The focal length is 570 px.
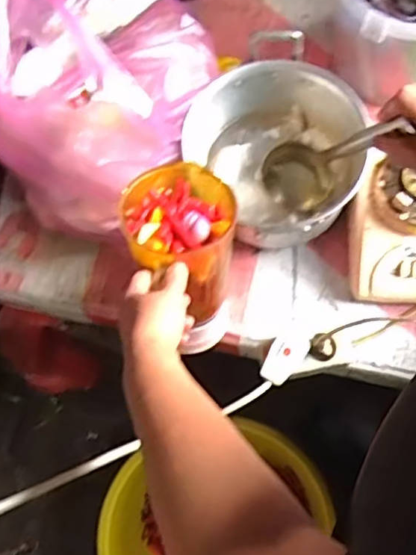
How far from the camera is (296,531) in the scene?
30.1cm

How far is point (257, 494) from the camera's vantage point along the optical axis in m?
0.334

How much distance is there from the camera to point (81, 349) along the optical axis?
1.147m

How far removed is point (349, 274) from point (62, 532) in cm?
88.2

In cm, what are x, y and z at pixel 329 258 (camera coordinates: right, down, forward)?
(16.6, -2.4, 77.1)

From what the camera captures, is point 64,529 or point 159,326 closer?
point 159,326

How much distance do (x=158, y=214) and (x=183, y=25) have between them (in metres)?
0.303

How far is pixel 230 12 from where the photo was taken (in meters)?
0.894

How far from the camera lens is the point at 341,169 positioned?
768 millimetres

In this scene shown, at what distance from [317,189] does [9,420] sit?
904 mm

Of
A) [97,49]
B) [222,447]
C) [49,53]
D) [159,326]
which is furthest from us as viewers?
[49,53]

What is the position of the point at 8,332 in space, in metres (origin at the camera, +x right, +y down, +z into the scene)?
(-0.401, 0.113, 1.183)

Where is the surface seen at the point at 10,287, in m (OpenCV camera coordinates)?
(-0.267, 0.016, 0.804)

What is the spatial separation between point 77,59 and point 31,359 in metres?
0.682

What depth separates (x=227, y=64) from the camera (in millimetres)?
842

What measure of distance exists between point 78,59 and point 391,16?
346 mm

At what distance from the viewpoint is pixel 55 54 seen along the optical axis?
71.0 centimetres

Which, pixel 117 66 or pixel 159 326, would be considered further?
pixel 117 66

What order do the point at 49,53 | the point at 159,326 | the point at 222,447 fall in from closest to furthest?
the point at 222,447
the point at 159,326
the point at 49,53

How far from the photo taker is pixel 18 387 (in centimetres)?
125.8

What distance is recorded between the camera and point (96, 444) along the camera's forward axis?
125.5 cm

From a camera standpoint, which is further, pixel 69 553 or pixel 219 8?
pixel 69 553

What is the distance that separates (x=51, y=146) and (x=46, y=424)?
796mm
